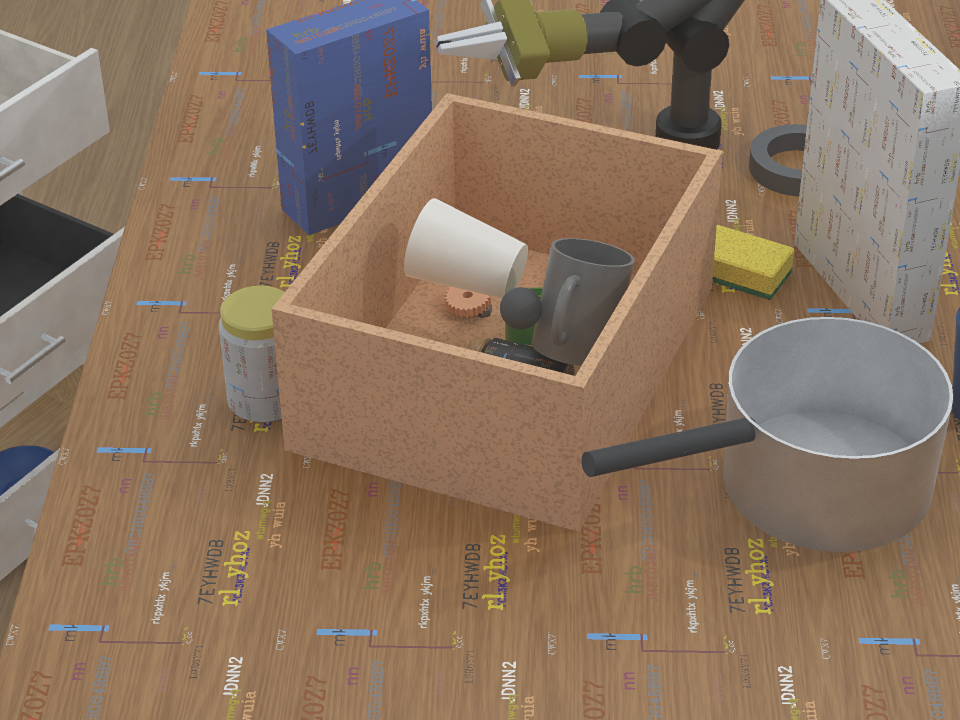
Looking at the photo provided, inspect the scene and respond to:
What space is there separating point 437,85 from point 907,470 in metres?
0.911

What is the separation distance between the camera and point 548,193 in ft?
6.955

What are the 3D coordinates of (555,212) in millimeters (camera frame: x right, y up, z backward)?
(80, 156, -2131)

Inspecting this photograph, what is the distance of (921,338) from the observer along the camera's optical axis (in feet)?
6.702

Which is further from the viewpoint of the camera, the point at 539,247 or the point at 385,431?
the point at 539,247

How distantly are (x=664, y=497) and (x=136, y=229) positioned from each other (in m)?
0.702

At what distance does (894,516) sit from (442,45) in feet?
2.331

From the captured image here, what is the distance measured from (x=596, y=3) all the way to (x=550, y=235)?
0.561 meters

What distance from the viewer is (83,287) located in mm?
2885

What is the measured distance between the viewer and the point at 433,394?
5.927ft

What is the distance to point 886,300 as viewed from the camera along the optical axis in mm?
2008

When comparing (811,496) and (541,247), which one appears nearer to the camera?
(811,496)

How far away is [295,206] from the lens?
2.207 meters

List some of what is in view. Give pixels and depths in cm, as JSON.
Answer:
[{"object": "gear", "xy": [466, 302], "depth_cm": 207.4}, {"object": "mug", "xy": [579, 297], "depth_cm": 186.8}]

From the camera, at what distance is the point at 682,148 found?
202.2 cm

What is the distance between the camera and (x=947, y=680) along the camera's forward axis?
1693mm

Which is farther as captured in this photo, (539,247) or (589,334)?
(539,247)

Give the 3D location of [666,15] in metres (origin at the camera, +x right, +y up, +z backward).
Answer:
(0.205, 0.378, -2.216)
